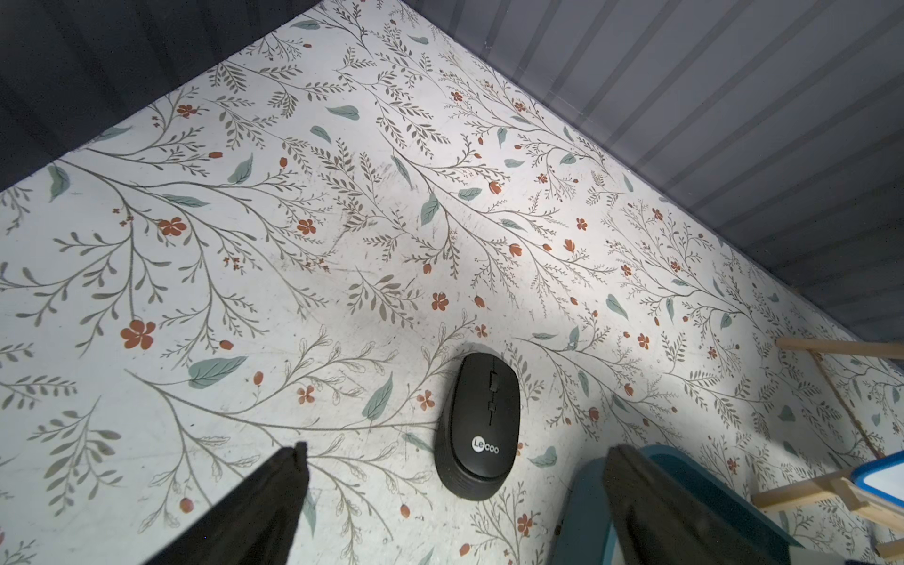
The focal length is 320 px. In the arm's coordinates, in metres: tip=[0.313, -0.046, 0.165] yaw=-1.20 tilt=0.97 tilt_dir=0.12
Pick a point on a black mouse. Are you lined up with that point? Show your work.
Black mouse: pixel (475, 448)
Where the gripper would land, going straight down: (379, 454)
Offset right in the image ≈ 0.061 m
Offset up in the image ≈ 0.003 m
Image right, in the arm's axes = (cos(yaw), sin(yaw)) = (cos(-1.20), sin(-1.20)) = (0.362, -0.932)
Image up, in the arm's axes = (-sin(yaw), cos(yaw)) = (0.932, 0.362)
Move = offset right * image right + offset up * image up = 0.061 * (0.362, -0.932) + 0.003 * (0.932, 0.362) = (0.025, -0.056) m
New position = tip + move = (0.313, -0.046) + (0.025, -0.056) = (0.338, -0.102) m
Length of the move = sqrt(0.025^2 + (-0.056)^2) = 0.061 m
Lined up (within 0.02 m)? 0.061 >= 0.02, so no
